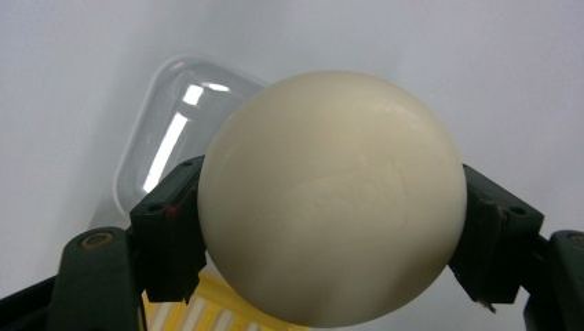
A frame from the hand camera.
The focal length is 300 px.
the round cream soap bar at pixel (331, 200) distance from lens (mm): 68
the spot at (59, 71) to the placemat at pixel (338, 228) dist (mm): Not visible.
